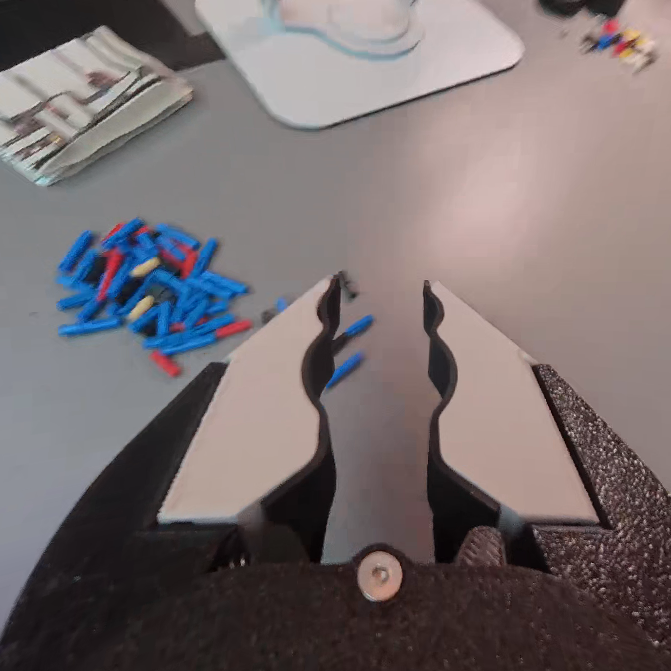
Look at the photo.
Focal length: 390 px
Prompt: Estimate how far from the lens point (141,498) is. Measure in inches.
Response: 2.8 in

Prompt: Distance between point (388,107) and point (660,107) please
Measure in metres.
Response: 0.237 m

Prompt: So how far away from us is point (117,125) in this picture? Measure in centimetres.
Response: 24.2 cm

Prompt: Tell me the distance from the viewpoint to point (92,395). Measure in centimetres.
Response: 19.1 cm

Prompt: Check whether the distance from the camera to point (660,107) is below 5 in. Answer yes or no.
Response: no

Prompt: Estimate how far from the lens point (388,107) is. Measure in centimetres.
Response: 27.5 cm

